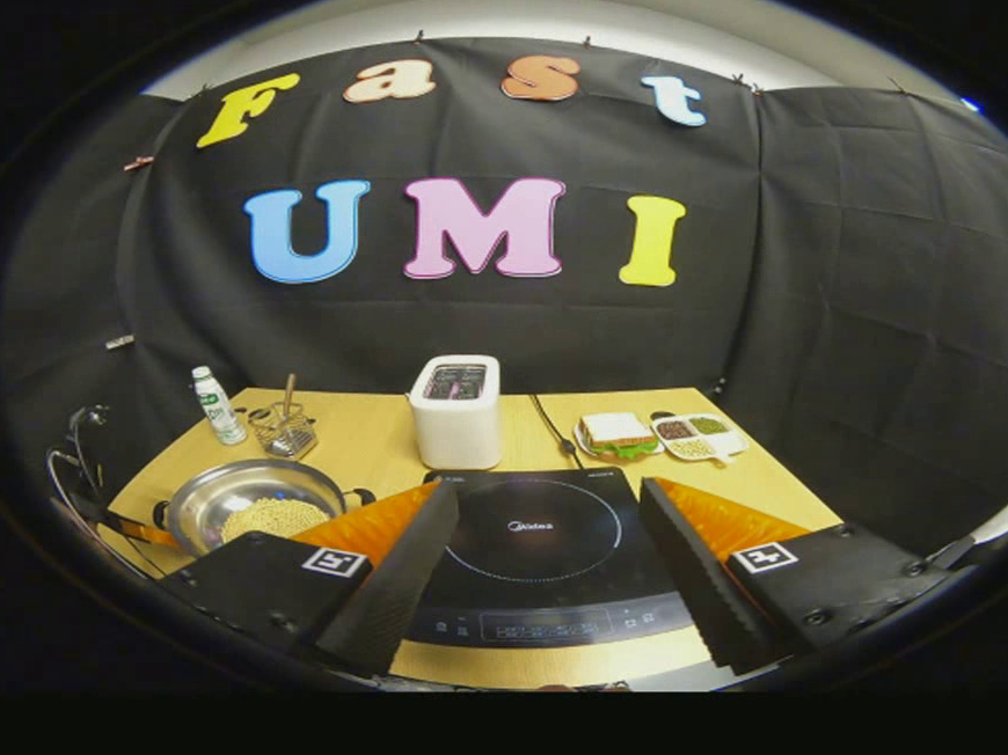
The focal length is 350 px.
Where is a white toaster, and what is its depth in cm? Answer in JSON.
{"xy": [457, 412], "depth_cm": 44.5}
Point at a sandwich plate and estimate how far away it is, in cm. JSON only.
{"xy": [620, 434], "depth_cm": 54.7}
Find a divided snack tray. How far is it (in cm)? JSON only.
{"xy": [701, 434], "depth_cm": 58.1}
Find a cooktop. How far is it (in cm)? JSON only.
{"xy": [532, 547], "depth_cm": 32.4}
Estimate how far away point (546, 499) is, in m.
0.41
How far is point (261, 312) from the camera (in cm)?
63.6
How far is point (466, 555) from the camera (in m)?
0.31
